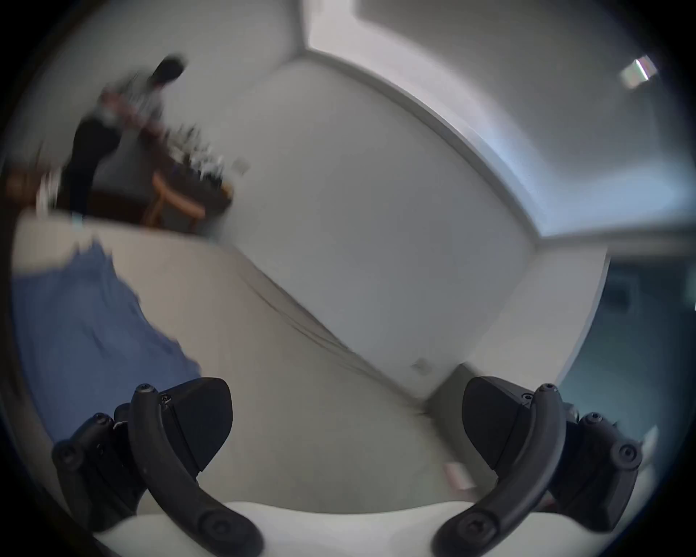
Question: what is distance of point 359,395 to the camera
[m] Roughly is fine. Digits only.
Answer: 1.0

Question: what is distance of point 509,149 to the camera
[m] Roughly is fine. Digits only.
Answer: 1.3

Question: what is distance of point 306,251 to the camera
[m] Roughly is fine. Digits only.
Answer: 1.4

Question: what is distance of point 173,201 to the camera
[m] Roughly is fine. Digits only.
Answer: 0.8

